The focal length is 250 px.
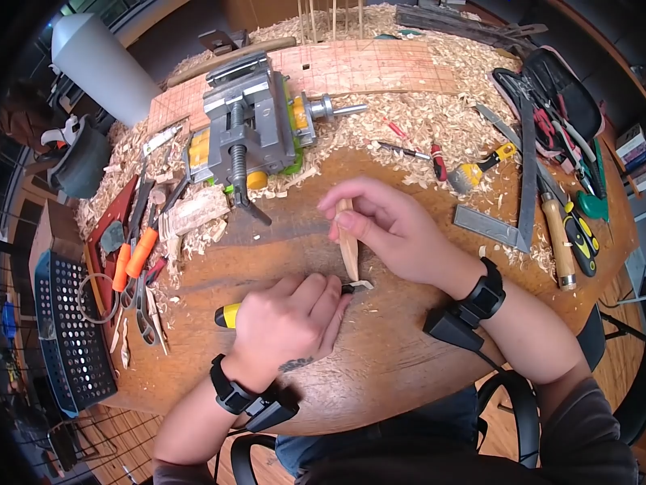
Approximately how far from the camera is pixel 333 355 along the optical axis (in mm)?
267

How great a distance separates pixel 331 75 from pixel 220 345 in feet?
1.36

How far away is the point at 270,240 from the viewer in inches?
12.00

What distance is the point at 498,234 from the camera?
26.0 centimetres

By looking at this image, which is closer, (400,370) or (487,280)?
(487,280)

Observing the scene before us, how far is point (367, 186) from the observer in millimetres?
206

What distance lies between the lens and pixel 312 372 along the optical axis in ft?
0.87

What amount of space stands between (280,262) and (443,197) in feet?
0.72

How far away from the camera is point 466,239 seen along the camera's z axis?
27.4 cm

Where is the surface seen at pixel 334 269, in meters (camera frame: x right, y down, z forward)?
(0.013, 0.031, 0.288)

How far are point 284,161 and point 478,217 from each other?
243mm

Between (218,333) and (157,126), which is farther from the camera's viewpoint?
(157,126)

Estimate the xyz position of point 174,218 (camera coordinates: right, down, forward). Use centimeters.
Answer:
(-20.9, -3.6, 30.3)

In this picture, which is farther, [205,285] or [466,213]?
[205,285]

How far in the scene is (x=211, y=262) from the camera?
0.31 meters

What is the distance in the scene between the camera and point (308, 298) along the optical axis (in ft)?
0.72

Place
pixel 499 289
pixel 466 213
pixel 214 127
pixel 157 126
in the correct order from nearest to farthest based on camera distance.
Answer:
pixel 499 289 → pixel 214 127 → pixel 466 213 → pixel 157 126

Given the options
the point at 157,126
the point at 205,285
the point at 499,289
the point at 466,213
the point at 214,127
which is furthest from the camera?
the point at 157,126

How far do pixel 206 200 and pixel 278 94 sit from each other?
0.539ft

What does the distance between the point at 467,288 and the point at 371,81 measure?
31.5 cm

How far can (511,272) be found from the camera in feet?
0.83

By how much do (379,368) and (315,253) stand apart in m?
0.16

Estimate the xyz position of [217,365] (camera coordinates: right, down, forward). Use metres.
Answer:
(-0.119, 0.131, 0.232)
